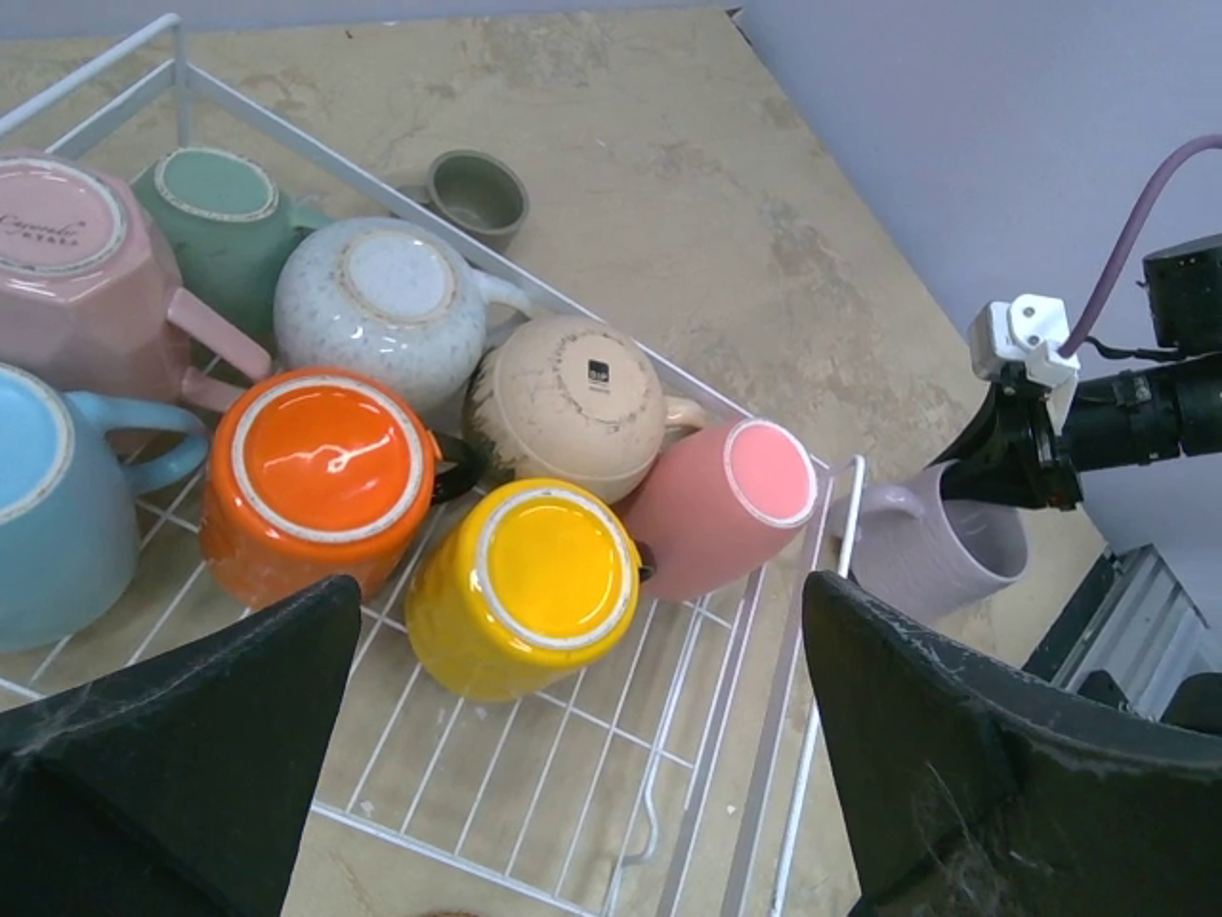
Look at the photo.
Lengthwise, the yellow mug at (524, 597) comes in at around 113 millimetres.
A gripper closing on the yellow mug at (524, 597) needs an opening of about 78 millimetres.
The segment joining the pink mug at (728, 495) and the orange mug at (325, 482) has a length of 174 millimetres.
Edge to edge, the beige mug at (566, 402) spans 95 millimetres.
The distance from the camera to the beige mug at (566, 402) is 338 millimetres.
